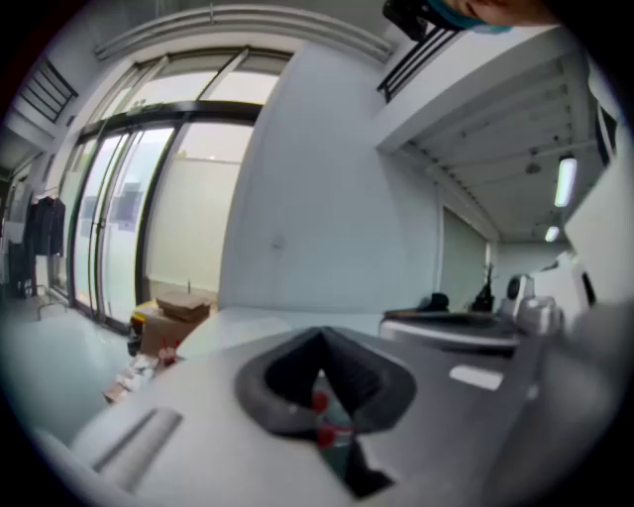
distance camera to pixel (450,271): 1.70 m.
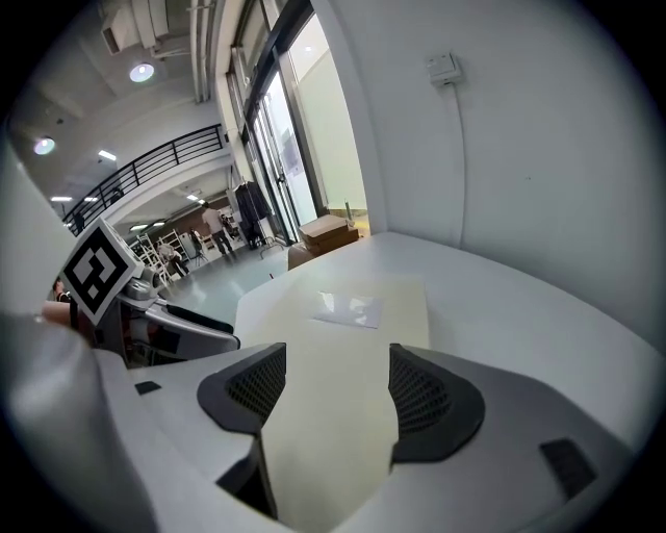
distance camera to pixel (206,206): 3.52 m.
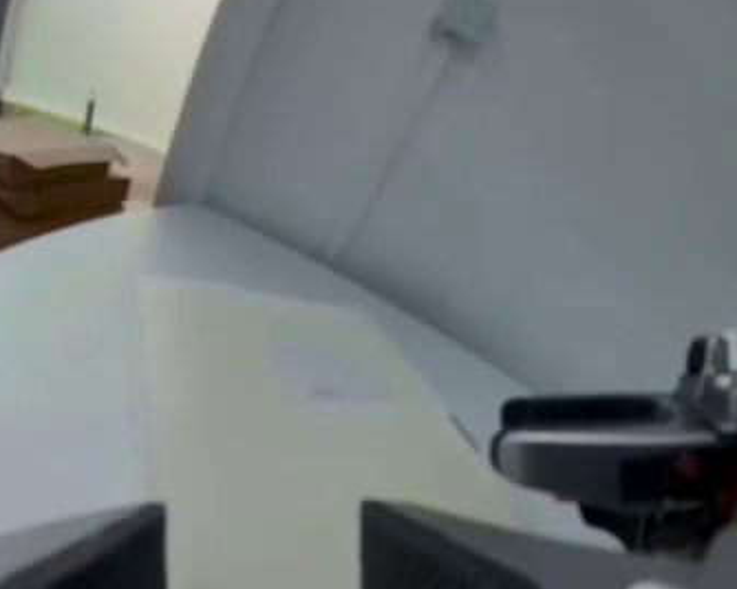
distance camera to pixel (305,230): 0.62 m.
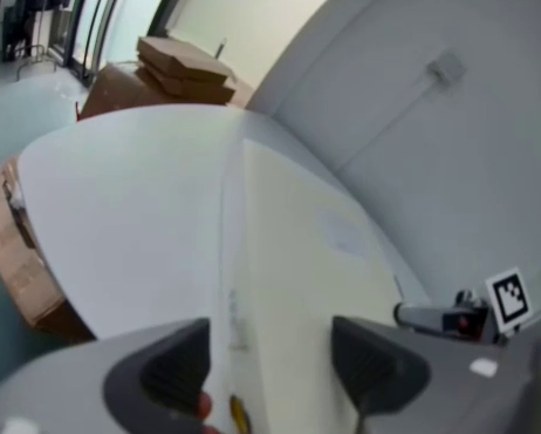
distance camera to pixel (128,180): 0.14 m.
